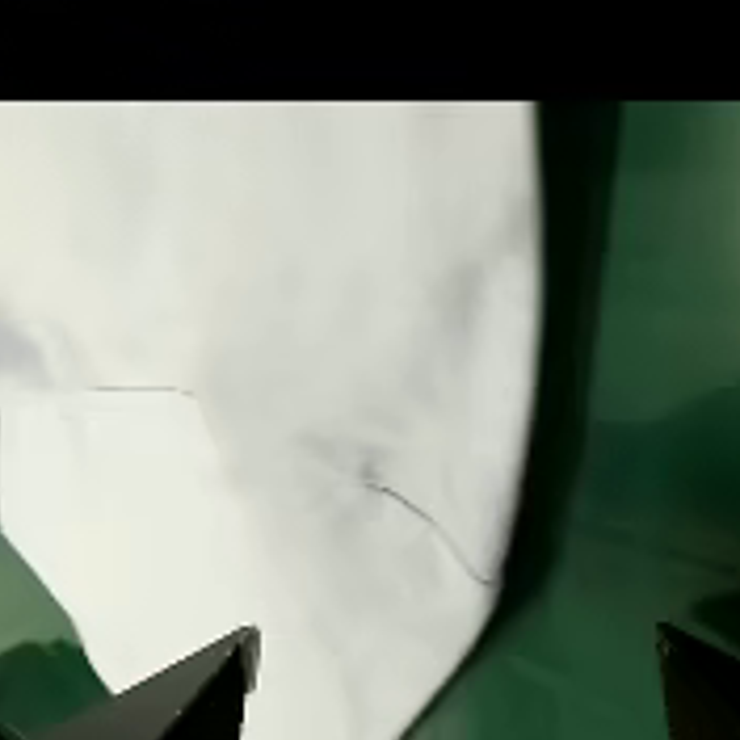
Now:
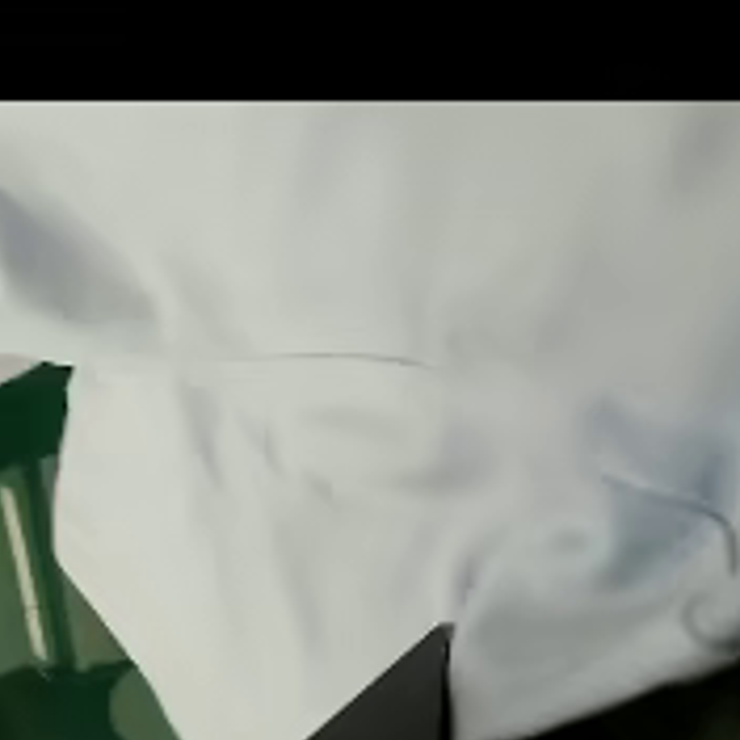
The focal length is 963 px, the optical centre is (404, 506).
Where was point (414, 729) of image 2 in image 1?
on the gripper
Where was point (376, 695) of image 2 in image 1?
on the gripper
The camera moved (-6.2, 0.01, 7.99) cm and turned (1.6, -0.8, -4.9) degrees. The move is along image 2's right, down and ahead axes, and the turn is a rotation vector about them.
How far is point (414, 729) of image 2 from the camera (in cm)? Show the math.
In image 1: it moves with the camera, so can't triangulate
Depth by eye ≈ 12.3 cm
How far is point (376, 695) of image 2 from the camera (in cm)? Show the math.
In image 1: it moves with the camera, so can't triangulate
Depth by eye ≈ 13.4 cm
